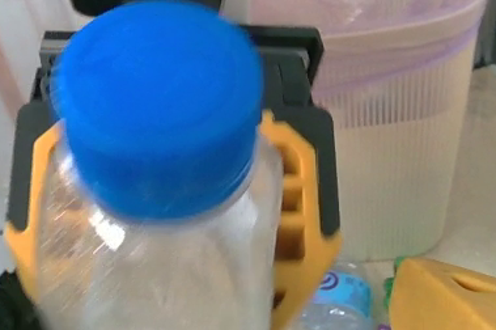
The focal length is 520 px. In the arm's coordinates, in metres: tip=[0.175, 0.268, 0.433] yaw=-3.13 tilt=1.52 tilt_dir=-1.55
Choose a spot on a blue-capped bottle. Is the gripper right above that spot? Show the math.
Blue-capped bottle: pixel (172, 157)
Going straight down, the gripper lands at: (177, 282)
Gap right in the image ≈ 0.005 m
Gap up in the image ≈ -0.006 m, after correcting for the viewing angle (in raw pixels, the point is above the landing spot)
Image right, in the arm's axes = (cos(yaw), sin(yaw)) = (cos(-3.13), sin(-3.13)) = (-1.000, -0.012)
Image up, in the arm's axes = (-sin(yaw), cos(yaw)) = (0.012, -1.000)
Move = gap right × image right + gap up × image up = 0.005 × (-1.000, -0.012) + (-0.006) × (0.012, -1.000) = (-0.005, 0.006) m
Goal = tip + move = (0.175, 0.268) + (-0.005, 0.006) = (0.170, 0.274) m
Length of the move = √((-0.005)² + 0.006²) = 0.008 m
Lined up (within 0.02 m)? 0.008 < 0.02, so yes
